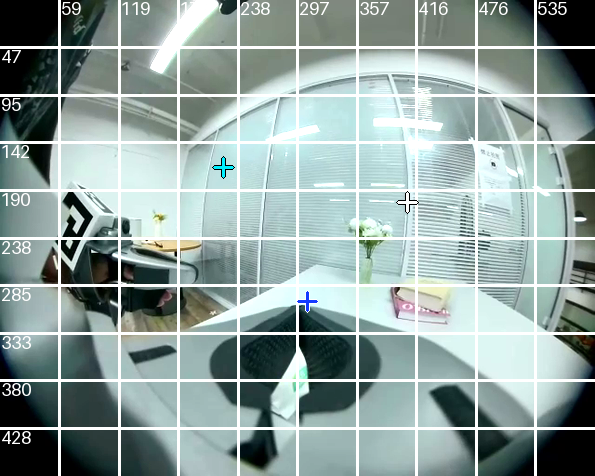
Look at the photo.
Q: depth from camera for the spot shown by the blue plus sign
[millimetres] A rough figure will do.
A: 442
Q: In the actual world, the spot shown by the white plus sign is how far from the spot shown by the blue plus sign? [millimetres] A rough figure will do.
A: 814
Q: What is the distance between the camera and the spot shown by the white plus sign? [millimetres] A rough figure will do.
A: 728
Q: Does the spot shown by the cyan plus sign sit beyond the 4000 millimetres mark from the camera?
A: No.
